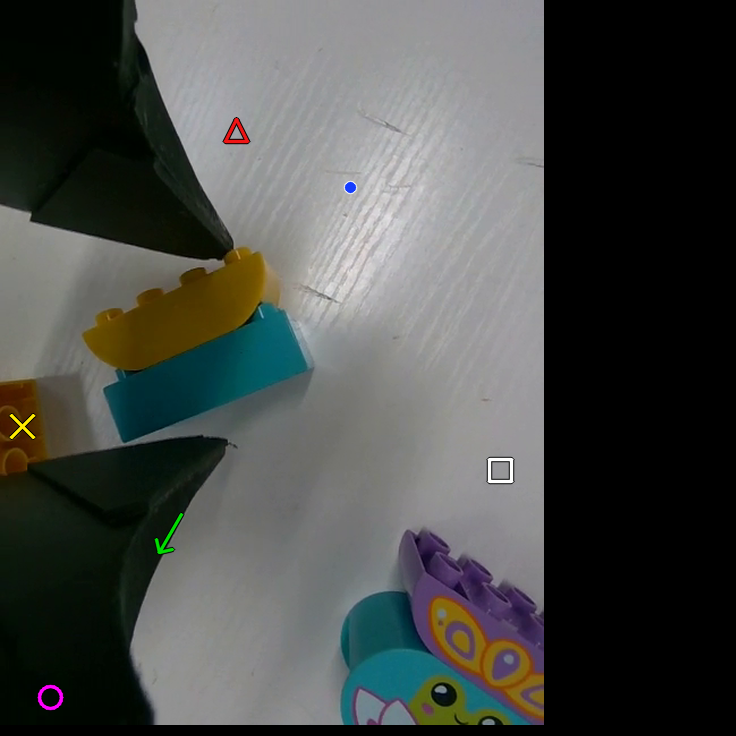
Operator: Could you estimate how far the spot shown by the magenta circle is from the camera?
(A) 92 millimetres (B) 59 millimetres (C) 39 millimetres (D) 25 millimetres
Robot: C
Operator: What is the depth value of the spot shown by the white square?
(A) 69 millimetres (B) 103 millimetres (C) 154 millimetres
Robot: C
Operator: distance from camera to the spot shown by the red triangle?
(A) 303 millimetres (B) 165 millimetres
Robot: B
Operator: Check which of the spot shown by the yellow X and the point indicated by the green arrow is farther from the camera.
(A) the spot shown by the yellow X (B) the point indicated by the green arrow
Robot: A
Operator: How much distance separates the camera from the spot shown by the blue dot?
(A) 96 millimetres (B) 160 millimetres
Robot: B
